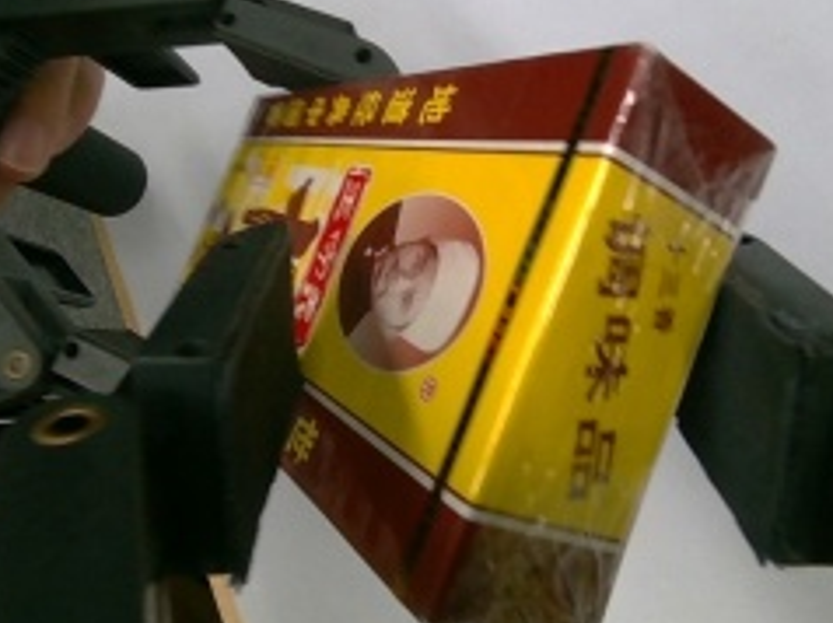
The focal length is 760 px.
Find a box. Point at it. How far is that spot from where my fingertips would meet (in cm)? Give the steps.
Where the fingertips would meet: at (475, 268), depth ~ 11.2 cm
Box: at (512, 197), depth ~ 9.0 cm
Ahead = object depth - fingertip depth = 9.0 - 11.2 = -2.2 cm
Right of the fingertips ~ 0.3 cm
Down from the fingertips ~ -1.0 cm
Straight-line distance = sqrt(ahead**2 + right**2 + down**2) = sqrt((-2.2)**2 + 0.3**2 + (-1.0)**2) = 2.4 cm
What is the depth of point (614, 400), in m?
0.085
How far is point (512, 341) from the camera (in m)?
0.082
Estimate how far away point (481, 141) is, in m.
0.099
